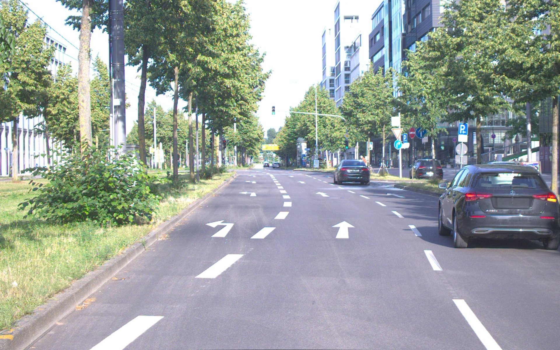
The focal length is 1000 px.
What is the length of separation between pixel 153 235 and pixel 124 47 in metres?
7.95

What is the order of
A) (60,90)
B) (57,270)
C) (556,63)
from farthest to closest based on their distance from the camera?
1. (60,90)
2. (556,63)
3. (57,270)

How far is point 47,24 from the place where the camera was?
59.1m

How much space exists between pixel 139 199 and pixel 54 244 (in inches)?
157

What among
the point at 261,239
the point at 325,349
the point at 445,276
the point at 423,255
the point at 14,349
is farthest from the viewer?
the point at 261,239

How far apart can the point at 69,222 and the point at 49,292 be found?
956 centimetres

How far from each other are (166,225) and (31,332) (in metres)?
11.8

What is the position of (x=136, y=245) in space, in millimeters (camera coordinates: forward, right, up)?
(15319, -2178, -1132)

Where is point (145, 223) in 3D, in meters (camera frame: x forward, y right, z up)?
(20.19, -2.67, -1.04)

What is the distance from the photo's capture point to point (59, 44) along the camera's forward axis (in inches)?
2267

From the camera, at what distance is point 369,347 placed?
8217mm

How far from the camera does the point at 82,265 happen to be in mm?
12105

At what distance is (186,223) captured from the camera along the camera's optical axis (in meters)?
22.6

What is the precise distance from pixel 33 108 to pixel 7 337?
5031 centimetres

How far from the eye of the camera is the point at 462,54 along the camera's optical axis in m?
39.0

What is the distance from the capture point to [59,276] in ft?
37.0

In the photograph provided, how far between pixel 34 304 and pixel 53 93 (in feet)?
199

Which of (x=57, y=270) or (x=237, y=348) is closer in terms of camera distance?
(x=237, y=348)

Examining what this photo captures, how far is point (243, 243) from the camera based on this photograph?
18012mm

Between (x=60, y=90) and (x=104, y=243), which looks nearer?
(x=104, y=243)

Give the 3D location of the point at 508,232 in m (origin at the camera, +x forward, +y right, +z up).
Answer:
(15.94, 3.68, -0.98)

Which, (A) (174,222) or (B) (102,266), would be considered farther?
(A) (174,222)

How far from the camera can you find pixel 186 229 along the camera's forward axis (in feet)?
68.9
